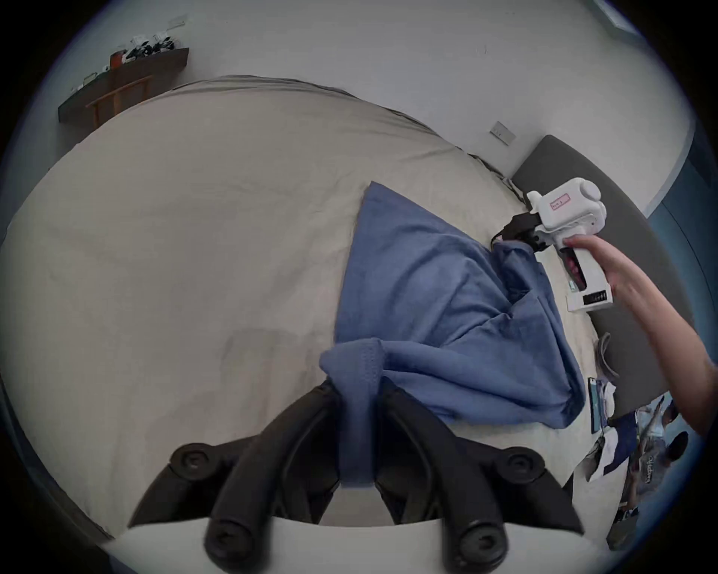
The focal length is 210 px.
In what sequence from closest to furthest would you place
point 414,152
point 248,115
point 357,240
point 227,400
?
point 227,400 → point 357,240 → point 248,115 → point 414,152

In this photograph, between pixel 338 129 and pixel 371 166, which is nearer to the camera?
pixel 371 166

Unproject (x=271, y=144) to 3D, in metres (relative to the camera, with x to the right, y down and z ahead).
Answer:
(-0.142, -0.233, 0.275)

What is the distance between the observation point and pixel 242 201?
0.191 metres

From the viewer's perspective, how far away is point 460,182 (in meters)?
0.506

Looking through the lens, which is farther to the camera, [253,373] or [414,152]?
[414,152]

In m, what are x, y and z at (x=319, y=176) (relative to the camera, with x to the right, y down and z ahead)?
(-0.054, -0.152, 0.262)

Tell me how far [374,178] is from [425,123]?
41.55 inches

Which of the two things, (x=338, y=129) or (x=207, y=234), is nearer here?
(x=207, y=234)

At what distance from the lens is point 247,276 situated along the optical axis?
15.3cm

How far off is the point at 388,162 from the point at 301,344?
38.7cm

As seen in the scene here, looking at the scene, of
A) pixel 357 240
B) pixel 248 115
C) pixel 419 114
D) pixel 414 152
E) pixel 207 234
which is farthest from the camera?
pixel 419 114

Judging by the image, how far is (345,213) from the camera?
0.236 m

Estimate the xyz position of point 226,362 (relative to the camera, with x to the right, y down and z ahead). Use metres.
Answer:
(-0.086, 0.049, 0.116)

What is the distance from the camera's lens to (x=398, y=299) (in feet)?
0.643

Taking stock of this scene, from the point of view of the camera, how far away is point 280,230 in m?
0.189

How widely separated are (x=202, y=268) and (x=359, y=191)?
21.7 cm

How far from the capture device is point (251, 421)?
103 millimetres

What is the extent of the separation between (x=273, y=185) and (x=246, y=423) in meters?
0.239

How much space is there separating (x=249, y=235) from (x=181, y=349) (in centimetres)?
11.3

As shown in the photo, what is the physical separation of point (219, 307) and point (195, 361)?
42 millimetres

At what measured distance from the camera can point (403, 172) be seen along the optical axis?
0.375 m

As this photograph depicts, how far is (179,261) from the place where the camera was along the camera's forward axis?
13.3 centimetres
